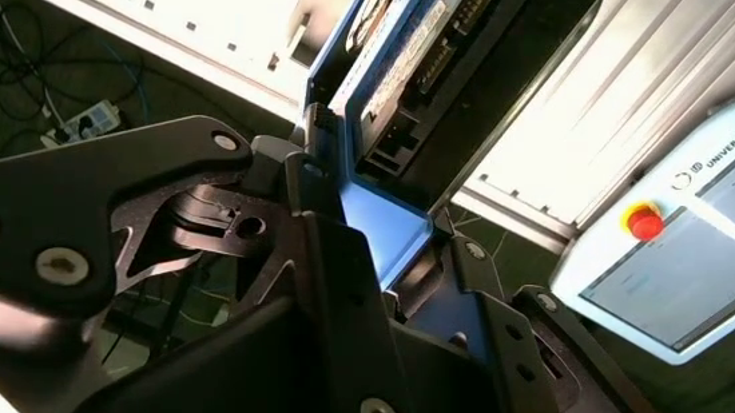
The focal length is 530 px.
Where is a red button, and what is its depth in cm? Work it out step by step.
Position in the image: (644, 222)
Edges: (633, 212), (657, 236)
Size in the image = sqrt((657 - 633)^2 + (236 - 212)^2) = 34 px
Real size: about 3.1 cm
Distance from the camera = focal length * real size / size in the image = 530 * 3.1 / 34 = 48.3 cm
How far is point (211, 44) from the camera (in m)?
0.484
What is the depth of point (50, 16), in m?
1.295
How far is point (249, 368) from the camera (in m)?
0.072
